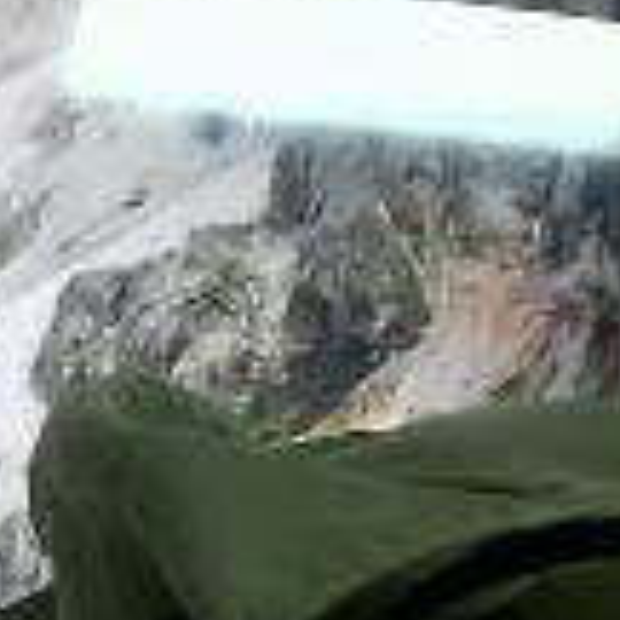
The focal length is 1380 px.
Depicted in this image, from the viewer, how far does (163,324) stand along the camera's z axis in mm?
391

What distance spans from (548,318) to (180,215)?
115 mm

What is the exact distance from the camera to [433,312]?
0.412m

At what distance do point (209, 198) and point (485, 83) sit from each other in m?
0.094

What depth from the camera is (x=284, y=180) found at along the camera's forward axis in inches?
16.15

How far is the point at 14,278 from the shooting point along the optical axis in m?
0.381

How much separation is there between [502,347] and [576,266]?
0.035 m

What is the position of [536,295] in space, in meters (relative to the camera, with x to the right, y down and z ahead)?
(0.068, -0.004, 0.423)

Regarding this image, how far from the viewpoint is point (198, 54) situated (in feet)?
1.345

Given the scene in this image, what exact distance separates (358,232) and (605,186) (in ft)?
0.258

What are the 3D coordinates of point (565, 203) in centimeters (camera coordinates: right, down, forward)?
(7.7, -3.2, 42.8)

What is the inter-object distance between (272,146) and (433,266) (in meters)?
0.059

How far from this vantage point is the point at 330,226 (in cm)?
41.0

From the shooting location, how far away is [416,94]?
1.401 ft

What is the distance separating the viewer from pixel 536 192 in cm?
42.8

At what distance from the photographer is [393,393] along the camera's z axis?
1.325 feet

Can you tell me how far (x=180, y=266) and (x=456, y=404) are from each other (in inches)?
3.55

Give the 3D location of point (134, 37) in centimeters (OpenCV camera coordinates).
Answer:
(-5.1, -7.9, 40.3)
